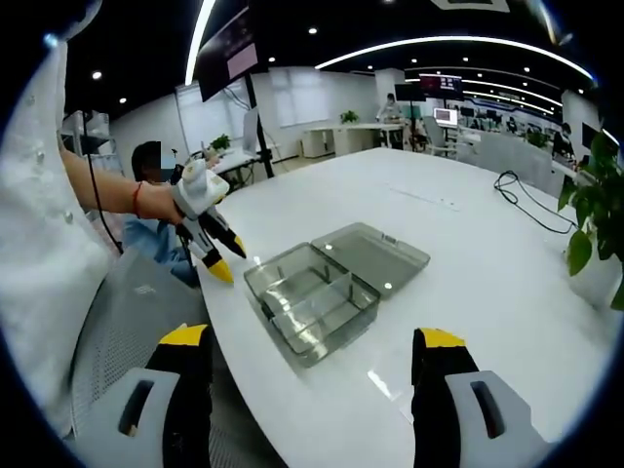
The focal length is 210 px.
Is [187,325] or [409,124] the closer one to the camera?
[187,325]

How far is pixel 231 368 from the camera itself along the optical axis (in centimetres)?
20.3

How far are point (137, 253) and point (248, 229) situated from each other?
0.299 metres

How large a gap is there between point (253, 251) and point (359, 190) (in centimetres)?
37.2

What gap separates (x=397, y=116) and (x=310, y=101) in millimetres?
2544

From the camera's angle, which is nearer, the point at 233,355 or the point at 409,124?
the point at 233,355

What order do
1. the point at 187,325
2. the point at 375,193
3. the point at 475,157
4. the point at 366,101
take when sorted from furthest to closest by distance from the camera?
the point at 366,101 > the point at 475,157 > the point at 375,193 > the point at 187,325

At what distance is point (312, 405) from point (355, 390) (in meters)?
0.047

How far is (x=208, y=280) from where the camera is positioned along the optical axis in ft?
1.170

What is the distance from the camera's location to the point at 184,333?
0.120m

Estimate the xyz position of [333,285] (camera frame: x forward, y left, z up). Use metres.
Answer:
(0.240, -0.025, -0.055)

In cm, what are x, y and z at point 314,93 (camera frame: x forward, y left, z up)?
(466.5, -5.2, 401.5)

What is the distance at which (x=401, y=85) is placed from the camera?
8.553 feet

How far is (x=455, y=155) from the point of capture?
5.667ft

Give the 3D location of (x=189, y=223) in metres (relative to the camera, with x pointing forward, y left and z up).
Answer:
(0.278, 0.189, 0.024)

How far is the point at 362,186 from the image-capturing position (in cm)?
63.8

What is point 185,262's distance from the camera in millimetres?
852

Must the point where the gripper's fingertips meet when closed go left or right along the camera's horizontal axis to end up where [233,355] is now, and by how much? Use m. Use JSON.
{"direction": "left", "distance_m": 0.105}

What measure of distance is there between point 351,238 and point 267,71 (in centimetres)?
575.3

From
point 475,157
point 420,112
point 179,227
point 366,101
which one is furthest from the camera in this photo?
point 366,101

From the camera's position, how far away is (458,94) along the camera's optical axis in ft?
5.053

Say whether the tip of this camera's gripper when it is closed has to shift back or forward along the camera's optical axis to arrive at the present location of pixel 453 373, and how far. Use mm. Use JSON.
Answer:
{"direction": "back", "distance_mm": 50}

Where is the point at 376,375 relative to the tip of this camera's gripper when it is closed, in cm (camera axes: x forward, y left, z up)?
(5.2, -6.4, -8.4)

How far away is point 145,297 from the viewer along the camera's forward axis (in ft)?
0.653

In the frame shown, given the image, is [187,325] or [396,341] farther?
[187,325]

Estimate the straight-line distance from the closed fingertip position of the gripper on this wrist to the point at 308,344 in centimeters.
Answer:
11.7

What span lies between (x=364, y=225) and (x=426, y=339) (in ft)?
0.904
